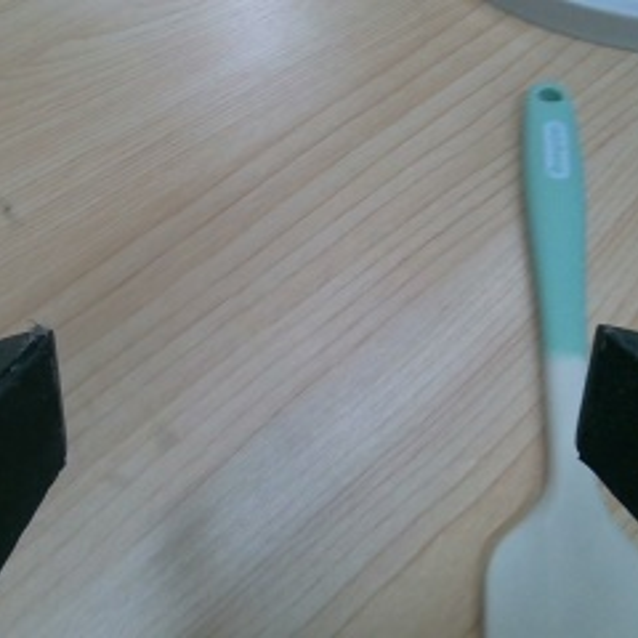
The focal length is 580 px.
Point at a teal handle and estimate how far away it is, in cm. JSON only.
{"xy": [551, 147], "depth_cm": 18.3}
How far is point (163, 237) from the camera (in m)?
0.19
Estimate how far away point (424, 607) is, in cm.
13.1
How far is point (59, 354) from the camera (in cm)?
16.9
